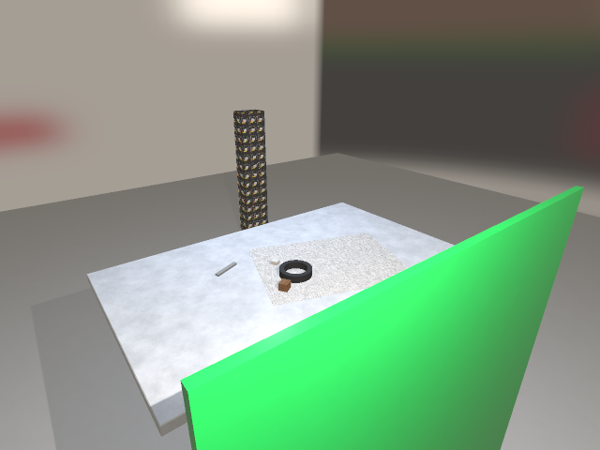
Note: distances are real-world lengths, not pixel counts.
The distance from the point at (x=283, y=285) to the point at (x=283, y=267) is 102 mm.
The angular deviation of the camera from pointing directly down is 67 degrees.
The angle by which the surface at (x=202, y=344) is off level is 0 degrees.
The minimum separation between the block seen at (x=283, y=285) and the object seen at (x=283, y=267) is 23 mm.
